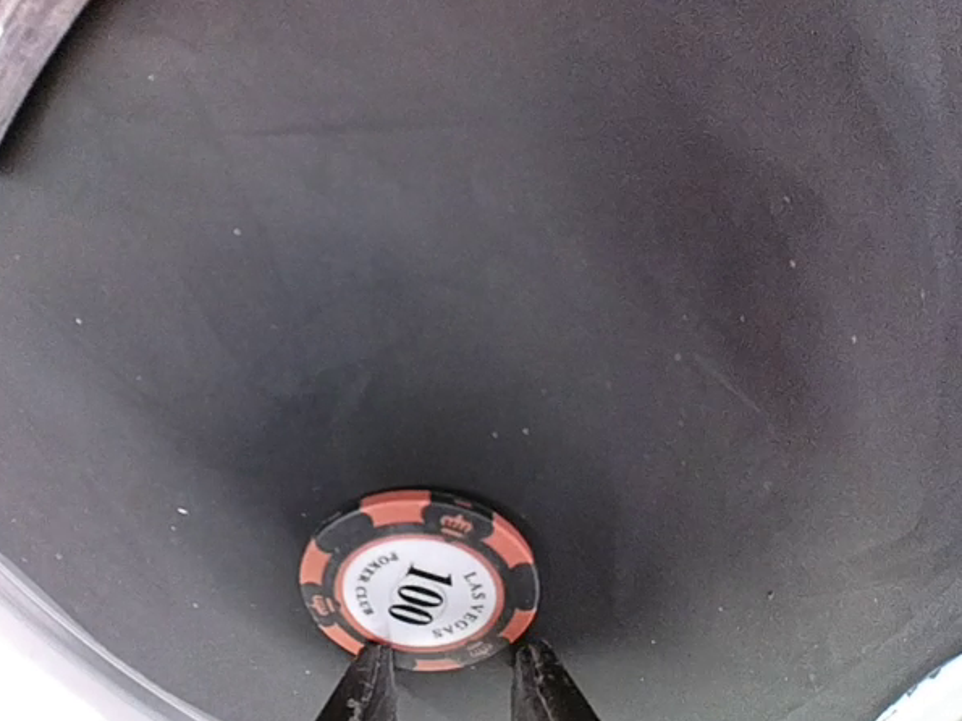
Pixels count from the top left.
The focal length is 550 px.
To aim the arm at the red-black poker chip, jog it 0.2 in left and 1.0 in up.
